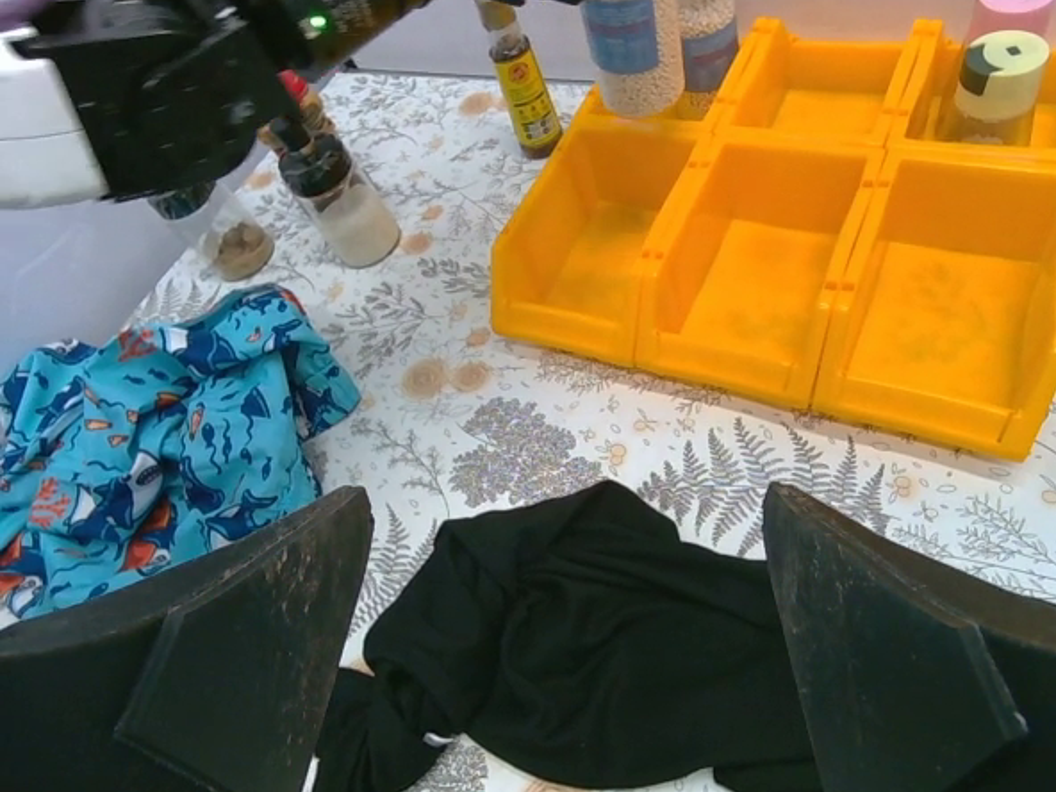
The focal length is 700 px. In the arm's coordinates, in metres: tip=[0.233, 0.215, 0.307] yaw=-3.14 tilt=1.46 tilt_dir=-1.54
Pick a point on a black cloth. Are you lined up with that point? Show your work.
Black cloth: at (600, 650)
Going straight down, the gripper lands at: (711, 724)
Gap right in the picture ≈ -0.059 m
Gap up in the picture ≈ 0.042 m
Picture right, in the arm's axes = (cos(yaw), sin(yaw)) = (cos(-3.14), sin(-3.14)) = (-1.000, -0.002)
Picture up, in the arm's axes = (-sin(yaw), cos(yaw)) = (0.002, -1.000)
Move = gap right × picture right + gap up × picture up = -0.059 × (-1.000, -0.002) + 0.042 × (0.002, -1.000) = (0.059, -0.042) m
Goal = tip + move = (0.233, 0.215) + (0.059, -0.042) = (0.292, 0.173) m
Distance to move = √(0.059² + (-0.042)²) = 0.072 m
Lined up (within 0.02 m)? 0.072 ≥ 0.02, so no
